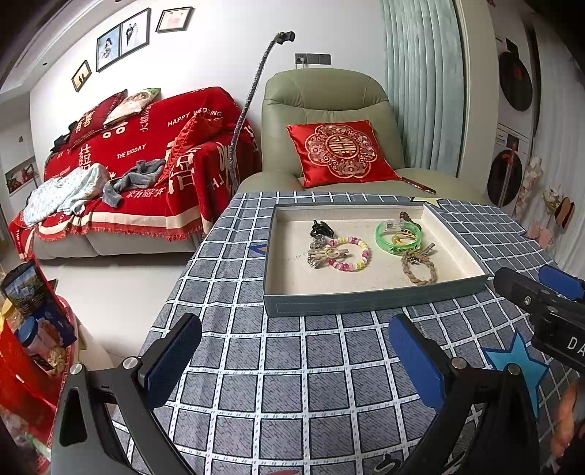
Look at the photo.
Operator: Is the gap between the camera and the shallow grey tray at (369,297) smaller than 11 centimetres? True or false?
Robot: false
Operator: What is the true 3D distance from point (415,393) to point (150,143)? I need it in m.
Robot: approx 1.775 metres
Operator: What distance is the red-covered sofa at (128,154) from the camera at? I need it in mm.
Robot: Maybe 1220 millimetres.
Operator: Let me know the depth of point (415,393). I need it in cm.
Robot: Depth: 15.0 centimetres.
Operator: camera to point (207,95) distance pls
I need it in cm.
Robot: Somewhere near 115.8 centimetres.
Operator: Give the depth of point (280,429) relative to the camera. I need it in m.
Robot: Estimated at 0.138 metres.
